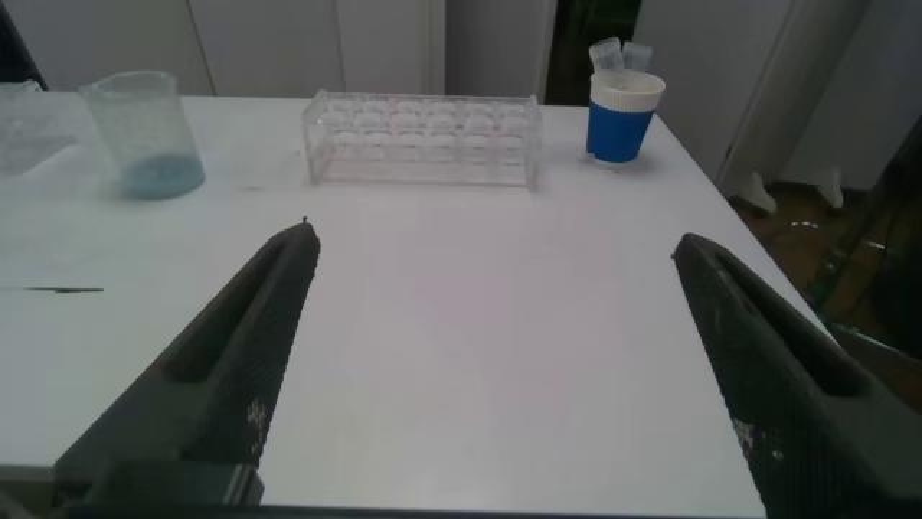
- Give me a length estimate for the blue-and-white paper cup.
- 0.098 m
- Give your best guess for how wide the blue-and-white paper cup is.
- 0.062 m
